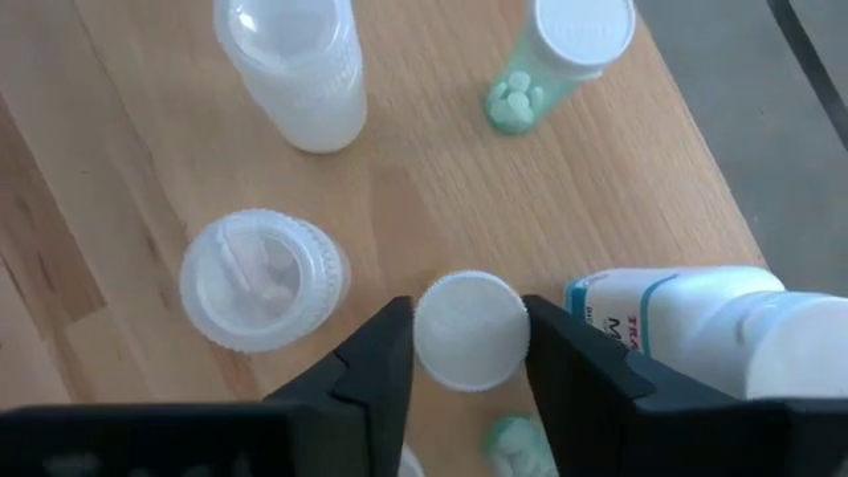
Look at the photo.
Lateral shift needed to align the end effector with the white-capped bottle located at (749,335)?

Right by 0.049 m

